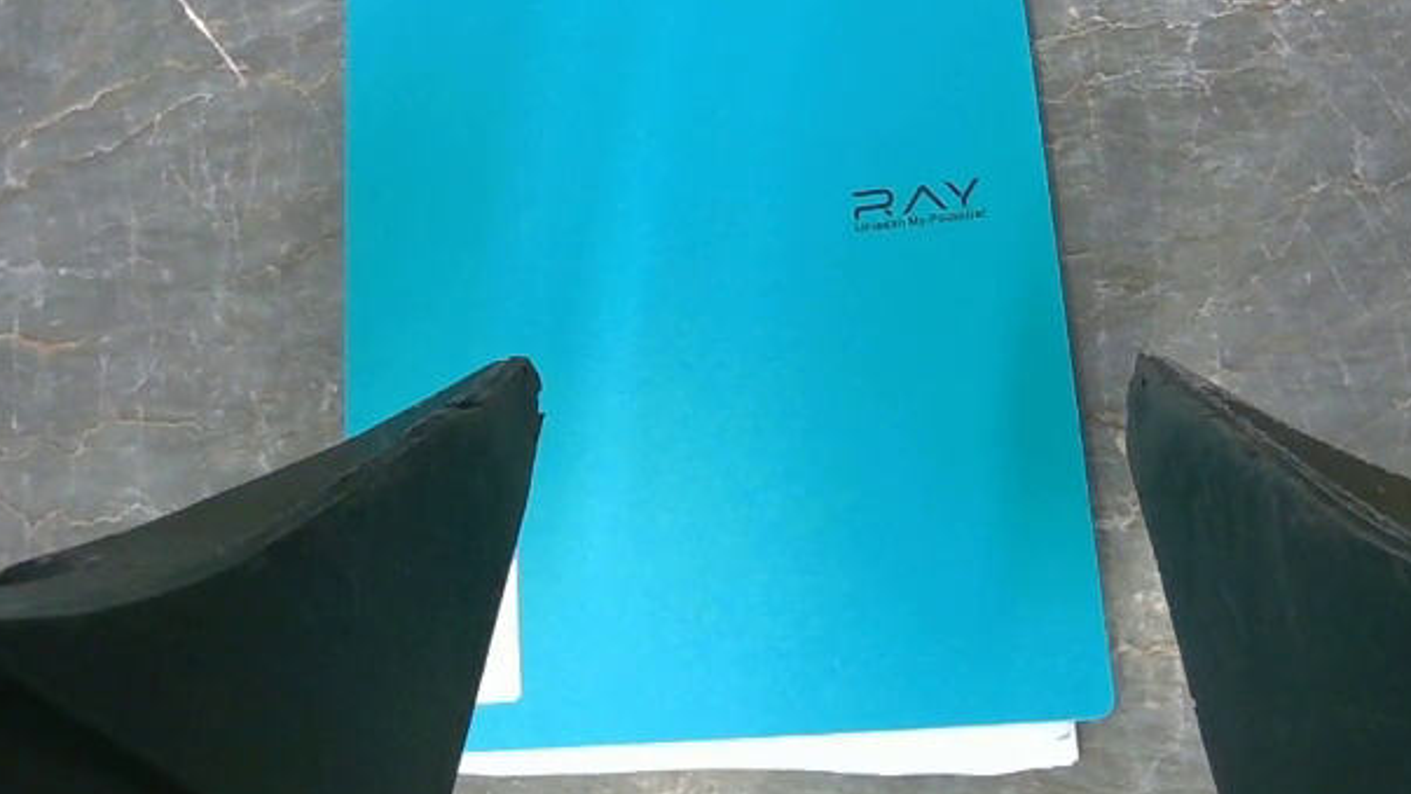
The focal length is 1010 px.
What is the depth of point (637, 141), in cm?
33.0
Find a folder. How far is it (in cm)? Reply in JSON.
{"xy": [700, 172], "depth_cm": 32.5}
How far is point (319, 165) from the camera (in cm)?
37.2
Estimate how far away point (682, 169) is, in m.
0.326
